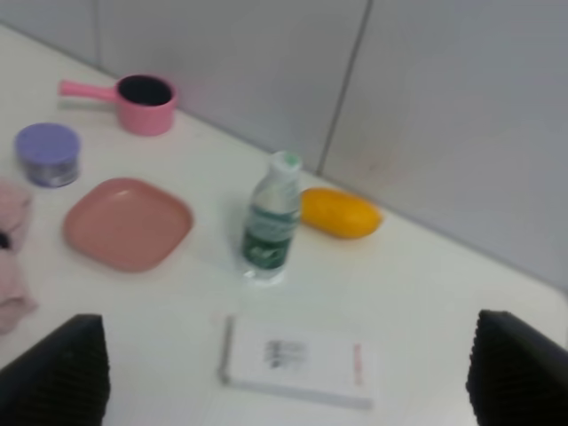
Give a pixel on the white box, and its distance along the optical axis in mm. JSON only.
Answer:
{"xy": [298, 358], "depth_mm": 558}

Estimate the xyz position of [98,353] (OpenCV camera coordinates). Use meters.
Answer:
(-0.038, 0.028, 0.112)

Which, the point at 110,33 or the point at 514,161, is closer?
the point at 514,161

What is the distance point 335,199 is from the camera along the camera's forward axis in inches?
27.43

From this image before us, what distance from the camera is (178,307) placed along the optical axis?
1.983ft

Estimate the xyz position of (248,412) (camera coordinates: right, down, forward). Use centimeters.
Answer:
(-3.4, 19.6, 53.7)

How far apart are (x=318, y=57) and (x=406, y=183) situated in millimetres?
218

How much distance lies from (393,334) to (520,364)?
54.9cm

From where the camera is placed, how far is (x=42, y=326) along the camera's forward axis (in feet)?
1.828

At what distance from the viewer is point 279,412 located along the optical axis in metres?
0.543

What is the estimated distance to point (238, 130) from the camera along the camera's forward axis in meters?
0.836

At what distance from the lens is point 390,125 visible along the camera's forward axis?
721 millimetres

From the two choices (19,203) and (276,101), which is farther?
(276,101)

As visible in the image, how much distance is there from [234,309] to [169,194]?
0.591 ft

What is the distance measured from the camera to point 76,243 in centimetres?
62.3

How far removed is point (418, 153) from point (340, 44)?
0.589ft

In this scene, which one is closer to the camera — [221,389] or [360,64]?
[221,389]

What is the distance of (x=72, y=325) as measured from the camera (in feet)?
0.359
